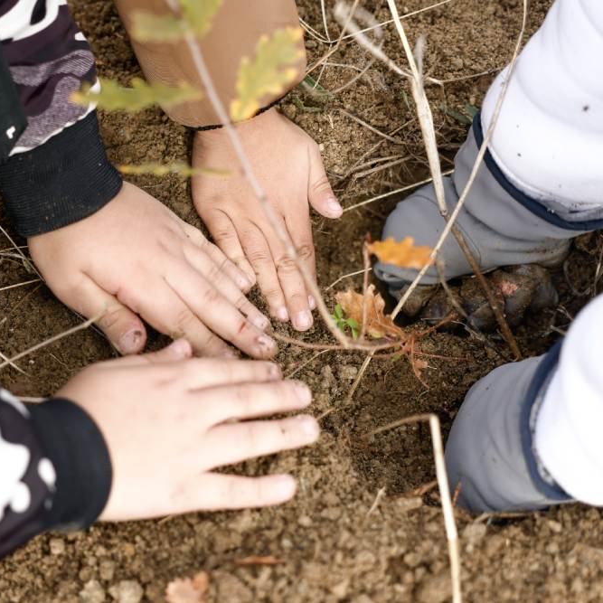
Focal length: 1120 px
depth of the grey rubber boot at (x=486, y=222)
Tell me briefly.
It's about 26 inches away.
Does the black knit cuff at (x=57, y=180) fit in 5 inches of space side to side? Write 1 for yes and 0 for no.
1
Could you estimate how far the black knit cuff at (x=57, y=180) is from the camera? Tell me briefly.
Maybe 24 inches.
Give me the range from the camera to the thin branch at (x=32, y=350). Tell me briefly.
About 24 inches from the camera.
